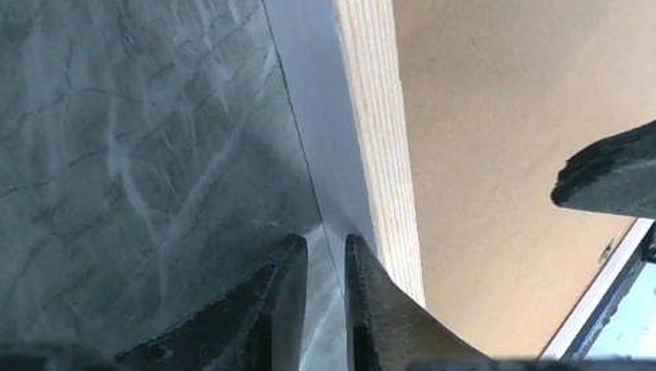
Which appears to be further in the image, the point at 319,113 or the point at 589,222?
the point at 589,222

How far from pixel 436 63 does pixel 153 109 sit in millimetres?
83

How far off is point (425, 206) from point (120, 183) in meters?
0.108

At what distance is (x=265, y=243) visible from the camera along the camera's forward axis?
144 mm

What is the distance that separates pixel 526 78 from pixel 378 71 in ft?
0.348

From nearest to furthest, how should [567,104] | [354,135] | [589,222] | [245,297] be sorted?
[245,297] → [354,135] → [567,104] → [589,222]

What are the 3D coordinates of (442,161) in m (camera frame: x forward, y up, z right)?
(0.184, 0.008, 0.037)

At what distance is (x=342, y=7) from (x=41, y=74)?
0.049 m

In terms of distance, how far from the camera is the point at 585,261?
1.235ft

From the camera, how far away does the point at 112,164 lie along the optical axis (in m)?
0.104

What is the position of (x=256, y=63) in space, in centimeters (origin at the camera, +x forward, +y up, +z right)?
(11.9, 2.5, -1.5)

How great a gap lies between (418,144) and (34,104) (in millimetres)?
107

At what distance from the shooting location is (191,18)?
0.340 ft

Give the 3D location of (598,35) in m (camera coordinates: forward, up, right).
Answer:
(0.231, 0.061, 0.111)

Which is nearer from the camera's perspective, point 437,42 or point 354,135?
point 354,135

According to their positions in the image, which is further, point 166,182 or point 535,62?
point 535,62

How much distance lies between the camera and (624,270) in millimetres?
521

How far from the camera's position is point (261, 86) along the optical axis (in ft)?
0.401

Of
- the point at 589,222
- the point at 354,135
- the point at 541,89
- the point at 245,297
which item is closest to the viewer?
the point at 245,297

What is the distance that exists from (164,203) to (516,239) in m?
0.193

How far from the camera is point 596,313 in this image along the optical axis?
0.497m

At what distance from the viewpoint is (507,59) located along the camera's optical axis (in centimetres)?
18.6

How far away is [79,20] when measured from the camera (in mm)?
90
